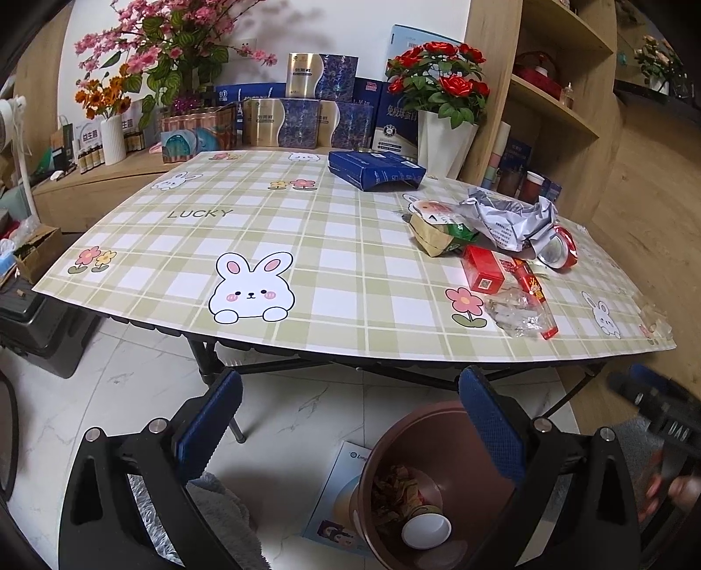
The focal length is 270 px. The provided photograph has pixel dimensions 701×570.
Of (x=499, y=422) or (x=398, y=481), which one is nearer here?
(x=499, y=422)

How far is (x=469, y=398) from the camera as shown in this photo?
97mm

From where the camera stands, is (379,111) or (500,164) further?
(500,164)

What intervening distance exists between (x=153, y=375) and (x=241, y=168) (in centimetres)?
60.9

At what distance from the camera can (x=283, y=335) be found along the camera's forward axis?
18.8 centimetres

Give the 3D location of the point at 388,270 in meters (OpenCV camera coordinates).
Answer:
(0.039, -0.021, 0.266)

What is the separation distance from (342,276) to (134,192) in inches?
33.40

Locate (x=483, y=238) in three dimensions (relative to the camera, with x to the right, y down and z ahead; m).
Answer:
(0.190, -0.075, 0.343)

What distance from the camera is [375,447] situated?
272mm

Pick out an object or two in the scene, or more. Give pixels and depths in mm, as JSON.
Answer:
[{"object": "blue box", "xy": [376, 169], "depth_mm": 411}, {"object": "crushed red can", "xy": [560, 247], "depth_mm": 317}, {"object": "green-gold wrapper", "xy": [438, 234], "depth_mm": 275}, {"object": "long red packet", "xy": [536, 298], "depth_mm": 229}, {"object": "brown bin", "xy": [455, 431], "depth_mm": 354}, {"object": "booklet", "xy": [342, 490], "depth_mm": 432}]

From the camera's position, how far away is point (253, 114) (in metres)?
0.692

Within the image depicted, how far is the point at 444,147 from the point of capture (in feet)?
2.053

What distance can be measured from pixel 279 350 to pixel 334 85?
82.8 cm

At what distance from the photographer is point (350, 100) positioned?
0.694m

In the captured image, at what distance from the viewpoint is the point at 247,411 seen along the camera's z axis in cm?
59.4

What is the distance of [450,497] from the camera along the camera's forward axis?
381 mm

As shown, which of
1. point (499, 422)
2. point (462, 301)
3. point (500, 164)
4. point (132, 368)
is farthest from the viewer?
point (500, 164)

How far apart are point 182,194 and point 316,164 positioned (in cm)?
28.3
